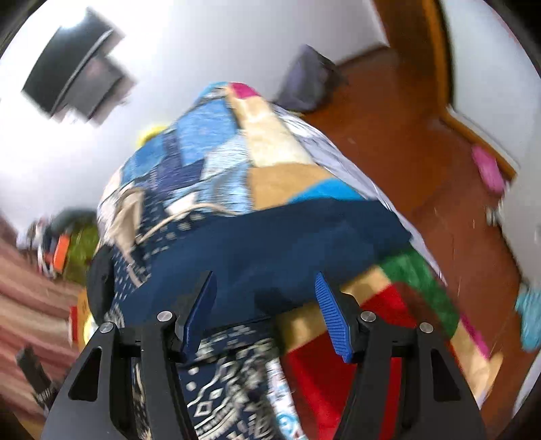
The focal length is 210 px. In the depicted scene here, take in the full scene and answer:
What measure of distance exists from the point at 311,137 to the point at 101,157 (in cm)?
151.1

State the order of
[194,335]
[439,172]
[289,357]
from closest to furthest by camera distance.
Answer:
1. [194,335]
2. [289,357]
3. [439,172]

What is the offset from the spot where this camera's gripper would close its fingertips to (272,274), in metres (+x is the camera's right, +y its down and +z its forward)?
(0.006, 0.005, 0.041)

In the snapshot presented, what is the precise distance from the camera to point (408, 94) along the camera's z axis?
0.880 meters

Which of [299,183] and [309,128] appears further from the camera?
[309,128]

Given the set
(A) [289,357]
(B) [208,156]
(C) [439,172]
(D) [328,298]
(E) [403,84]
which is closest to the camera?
(D) [328,298]

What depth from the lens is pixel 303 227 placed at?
0.630 ft

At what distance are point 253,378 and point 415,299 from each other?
0.148 metres

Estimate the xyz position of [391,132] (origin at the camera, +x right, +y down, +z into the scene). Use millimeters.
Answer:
(654, -470, 845)

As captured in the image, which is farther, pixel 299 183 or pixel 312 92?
pixel 312 92

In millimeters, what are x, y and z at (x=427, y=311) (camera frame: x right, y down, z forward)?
(138, 73, 123)

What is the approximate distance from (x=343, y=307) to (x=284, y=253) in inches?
4.03

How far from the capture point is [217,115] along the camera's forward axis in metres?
0.597

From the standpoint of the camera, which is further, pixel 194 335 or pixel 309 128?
pixel 309 128

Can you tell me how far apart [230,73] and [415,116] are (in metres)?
1.184

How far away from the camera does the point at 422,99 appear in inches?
32.00

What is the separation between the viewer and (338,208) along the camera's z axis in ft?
0.655

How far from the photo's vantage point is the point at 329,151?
50.2 cm

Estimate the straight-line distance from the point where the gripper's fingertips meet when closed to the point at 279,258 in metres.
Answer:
0.051

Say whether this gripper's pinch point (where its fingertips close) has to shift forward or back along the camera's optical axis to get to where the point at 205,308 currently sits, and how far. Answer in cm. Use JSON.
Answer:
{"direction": "back", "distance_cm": 3.6}

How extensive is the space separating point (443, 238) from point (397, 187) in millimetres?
287

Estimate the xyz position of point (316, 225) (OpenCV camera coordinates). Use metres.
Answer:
(0.049, 0.001, 0.190)

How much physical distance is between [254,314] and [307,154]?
38.1 cm

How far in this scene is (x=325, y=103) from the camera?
1178mm

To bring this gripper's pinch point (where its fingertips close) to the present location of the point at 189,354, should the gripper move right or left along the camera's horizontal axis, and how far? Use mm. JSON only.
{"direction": "left", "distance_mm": 29}

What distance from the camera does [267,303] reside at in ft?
0.525

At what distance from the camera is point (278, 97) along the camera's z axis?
126.8cm
